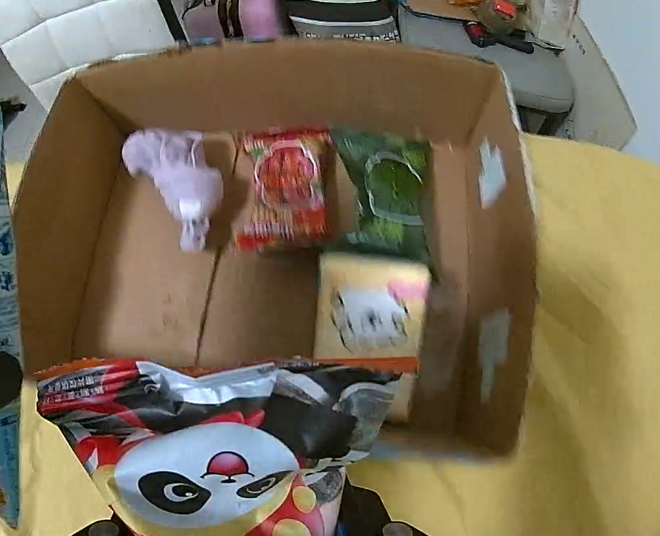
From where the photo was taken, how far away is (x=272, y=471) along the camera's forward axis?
0.072m

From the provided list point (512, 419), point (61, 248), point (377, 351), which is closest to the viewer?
point (512, 419)

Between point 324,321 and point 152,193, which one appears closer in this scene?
point 324,321

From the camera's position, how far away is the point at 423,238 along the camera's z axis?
27.2cm

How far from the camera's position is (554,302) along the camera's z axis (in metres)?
0.297

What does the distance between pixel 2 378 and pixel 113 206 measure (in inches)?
10.57

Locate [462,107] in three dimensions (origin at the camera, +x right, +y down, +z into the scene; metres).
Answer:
(0.107, -0.128, 0.292)

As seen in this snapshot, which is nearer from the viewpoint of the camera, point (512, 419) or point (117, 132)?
point (512, 419)

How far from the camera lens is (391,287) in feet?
0.738

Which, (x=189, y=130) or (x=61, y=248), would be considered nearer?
(x=61, y=248)

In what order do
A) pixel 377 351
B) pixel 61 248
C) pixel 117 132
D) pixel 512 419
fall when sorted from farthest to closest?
1. pixel 117 132
2. pixel 61 248
3. pixel 377 351
4. pixel 512 419

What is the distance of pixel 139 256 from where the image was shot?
31.7 cm

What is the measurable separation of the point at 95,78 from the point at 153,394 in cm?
31.3

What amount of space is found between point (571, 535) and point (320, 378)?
0.309m

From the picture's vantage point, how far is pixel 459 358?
0.285 meters

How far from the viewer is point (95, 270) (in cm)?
31.4

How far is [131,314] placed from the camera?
30.1 cm

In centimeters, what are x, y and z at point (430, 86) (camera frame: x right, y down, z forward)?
(8.0, -13.8, 27.9)

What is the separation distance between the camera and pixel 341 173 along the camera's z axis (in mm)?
330

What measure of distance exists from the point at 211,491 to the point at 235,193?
0.292 meters

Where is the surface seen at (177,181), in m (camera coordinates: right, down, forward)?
(-0.112, -0.070, 0.293)

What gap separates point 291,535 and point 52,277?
0.291 metres

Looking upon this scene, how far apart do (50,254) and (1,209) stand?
189 millimetres
